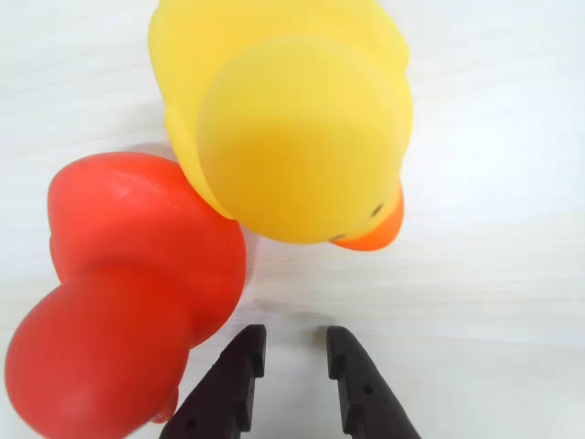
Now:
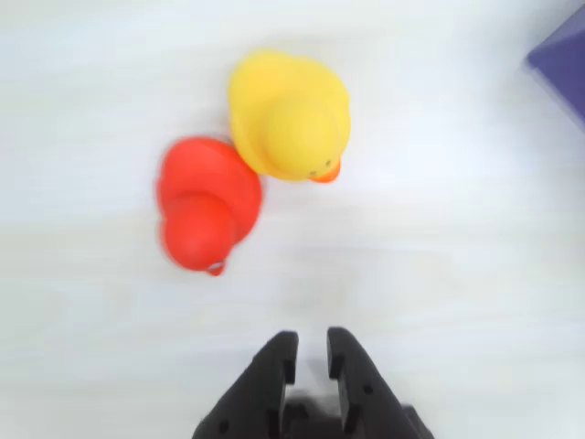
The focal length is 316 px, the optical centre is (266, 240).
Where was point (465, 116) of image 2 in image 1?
out of view
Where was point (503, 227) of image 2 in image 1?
out of view
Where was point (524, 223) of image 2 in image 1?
out of view
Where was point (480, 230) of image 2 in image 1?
out of view
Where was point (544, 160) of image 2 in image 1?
out of view
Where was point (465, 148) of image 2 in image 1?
out of view
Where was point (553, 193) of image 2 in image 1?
out of view
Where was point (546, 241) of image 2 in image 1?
out of view
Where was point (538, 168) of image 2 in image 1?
out of view
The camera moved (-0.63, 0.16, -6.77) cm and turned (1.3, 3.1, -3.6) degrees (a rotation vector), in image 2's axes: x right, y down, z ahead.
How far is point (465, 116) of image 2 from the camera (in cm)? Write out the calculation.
Same point in image 1: out of view, so can't triangulate
Depth by eye ≈ 17.5 cm
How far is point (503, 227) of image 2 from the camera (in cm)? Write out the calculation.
Same point in image 1: out of view, so can't triangulate
Depth by eye ≈ 17.4 cm
